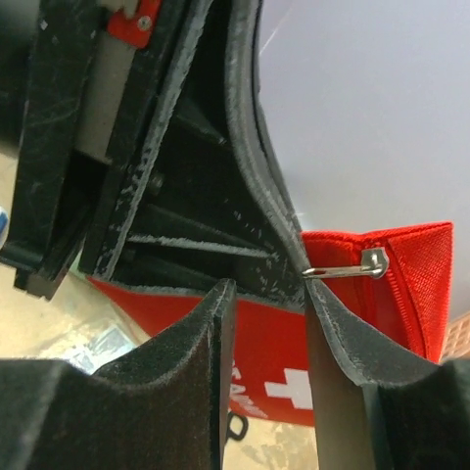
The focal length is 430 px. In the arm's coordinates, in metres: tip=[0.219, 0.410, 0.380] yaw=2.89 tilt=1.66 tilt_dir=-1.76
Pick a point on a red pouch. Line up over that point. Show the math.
Red pouch: pixel (399, 301)
Going straight down, the gripper lands at: (269, 285)
Offset right in the picture: about 0.040 m
Offset up in the picture: about -0.004 m
Picture right, in the arm's axes = (cos(yaw), sin(yaw)) = (cos(2.89), sin(2.89)) = (-0.969, 0.249)
Picture up, in the arm's axes = (-sin(yaw), cos(yaw)) = (-0.249, -0.969)
Move = offset right * picture right + offset up * picture up = 0.040 * (-0.969, 0.249) + (-0.004) * (-0.249, -0.969) = (-0.038, 0.014) m
Goal = tip + move = (0.219, 0.410) + (-0.038, 0.014) = (0.181, 0.424) m
Length of the move = sqrt((-0.038)^2 + 0.014^2) = 0.040 m
Lined up before the move (within 0.02 m)? 0.040 >= 0.02, so no
